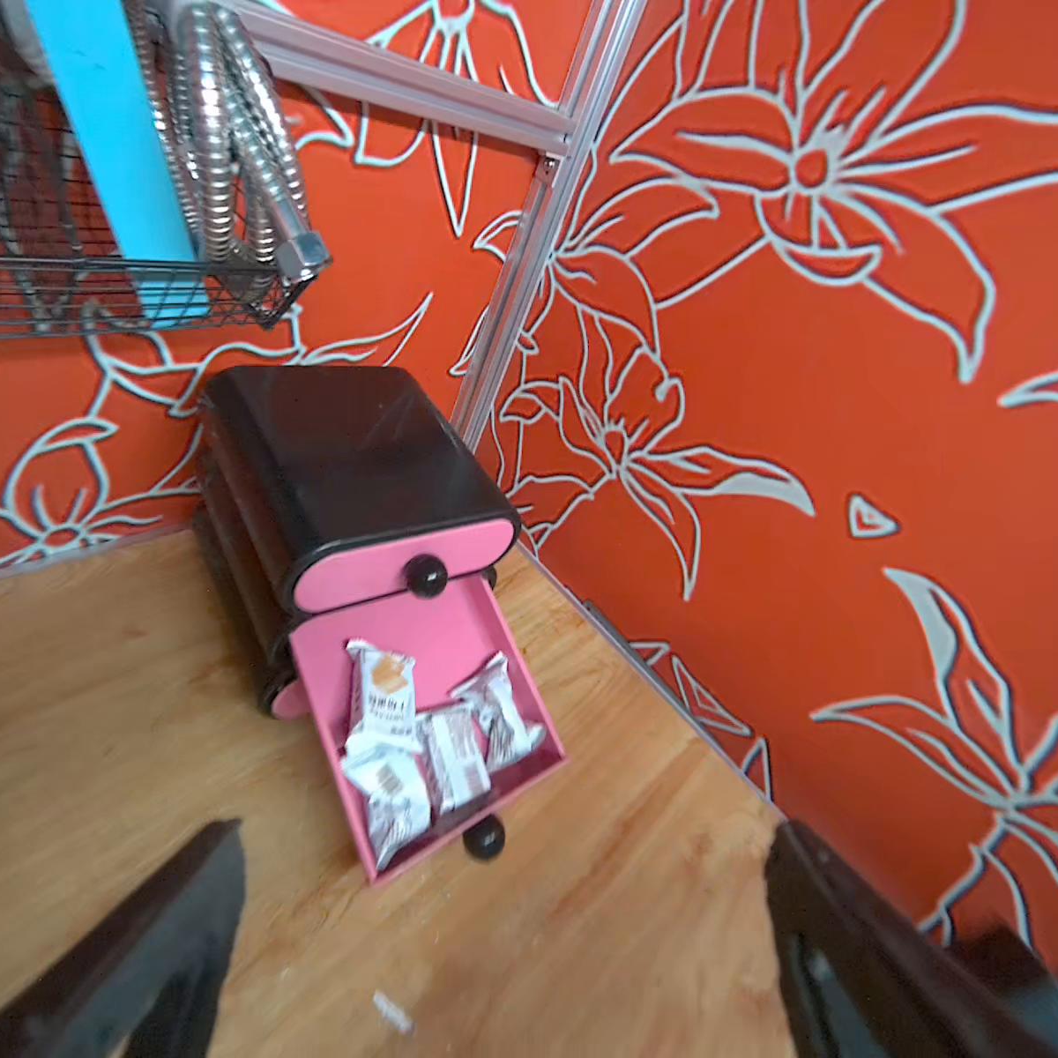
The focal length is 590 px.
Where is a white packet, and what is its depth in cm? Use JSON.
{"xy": [385, 692], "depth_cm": 43.1}
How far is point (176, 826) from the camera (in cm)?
39.3
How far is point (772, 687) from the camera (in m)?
0.62
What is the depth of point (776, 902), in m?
0.09
